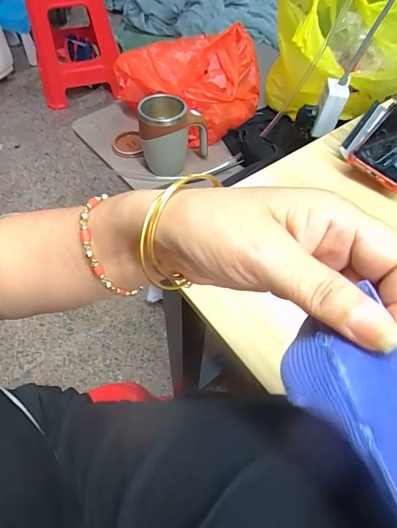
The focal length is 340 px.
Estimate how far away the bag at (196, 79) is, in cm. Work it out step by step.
Edge pixels: (117, 84), (260, 84)
Real span: about 31.8 cm
Span in pixels = 260 - 117 = 143 px
Depth = focal length * real span / span in pixels = 340 * 31.8 / 143 = 75.6 cm
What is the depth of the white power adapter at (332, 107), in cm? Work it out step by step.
Edge pixels: (337, 79), (317, 138)
Real span: about 11.2 cm
Span in pixels = sqrt((337 - 317)^2 + (138 - 79)^2) = 62 px
Depth = focal length * real span / span in pixels = 340 * 11.2 / 62 = 61.4 cm
